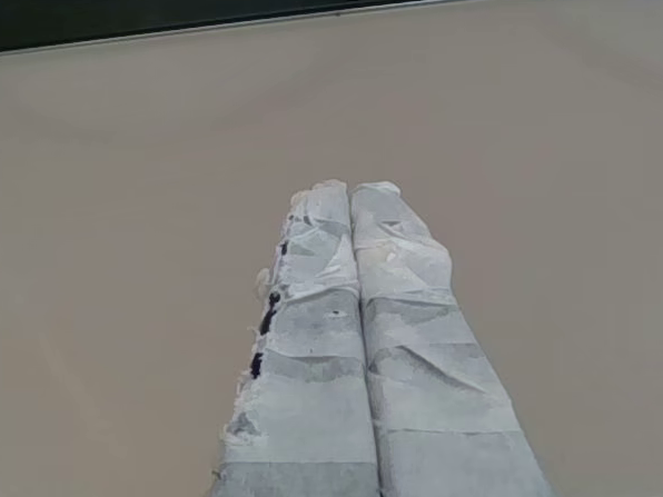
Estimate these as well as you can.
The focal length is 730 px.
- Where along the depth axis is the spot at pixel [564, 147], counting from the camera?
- about 32.5 centimeters
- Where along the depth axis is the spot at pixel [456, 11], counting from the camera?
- about 39.9 centimeters
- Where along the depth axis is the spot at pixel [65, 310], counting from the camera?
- about 28.8 centimeters
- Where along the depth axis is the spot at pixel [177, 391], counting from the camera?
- about 26.1 centimeters
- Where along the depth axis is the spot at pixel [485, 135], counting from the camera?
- about 33.4 centimeters
